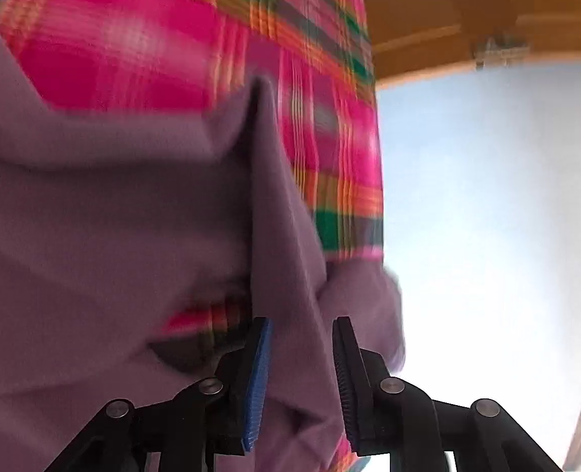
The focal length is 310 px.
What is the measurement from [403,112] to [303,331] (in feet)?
3.79

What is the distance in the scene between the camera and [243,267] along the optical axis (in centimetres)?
17.3

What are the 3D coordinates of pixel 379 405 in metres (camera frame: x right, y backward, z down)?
(0.024, -0.076, 0.047)

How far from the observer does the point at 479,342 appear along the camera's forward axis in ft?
2.94

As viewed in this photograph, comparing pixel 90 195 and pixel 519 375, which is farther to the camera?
pixel 519 375

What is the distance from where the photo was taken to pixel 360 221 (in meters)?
0.31

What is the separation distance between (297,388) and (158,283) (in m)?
0.10

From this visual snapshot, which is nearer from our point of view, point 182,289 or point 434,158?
point 182,289

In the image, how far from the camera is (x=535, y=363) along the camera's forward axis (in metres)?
0.77

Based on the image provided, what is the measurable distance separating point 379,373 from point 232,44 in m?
0.21

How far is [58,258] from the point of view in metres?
0.10

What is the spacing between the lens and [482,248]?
2.970ft

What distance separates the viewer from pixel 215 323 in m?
0.16

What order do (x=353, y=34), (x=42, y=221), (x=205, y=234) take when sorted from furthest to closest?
(x=353, y=34)
(x=205, y=234)
(x=42, y=221)

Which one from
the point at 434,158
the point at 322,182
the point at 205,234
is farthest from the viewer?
the point at 434,158

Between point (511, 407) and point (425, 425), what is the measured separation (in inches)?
47.79

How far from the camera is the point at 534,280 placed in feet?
2.58

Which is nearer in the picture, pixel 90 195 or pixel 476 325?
pixel 90 195

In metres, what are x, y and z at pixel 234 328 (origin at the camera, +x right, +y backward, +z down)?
(-0.033, -0.174, 0.053)

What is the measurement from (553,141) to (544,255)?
38.6 centimetres

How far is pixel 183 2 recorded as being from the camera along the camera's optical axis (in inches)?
5.95

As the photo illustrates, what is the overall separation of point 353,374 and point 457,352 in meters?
1.09

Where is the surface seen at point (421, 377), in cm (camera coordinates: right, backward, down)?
(48.7, -101.9, 53.3)
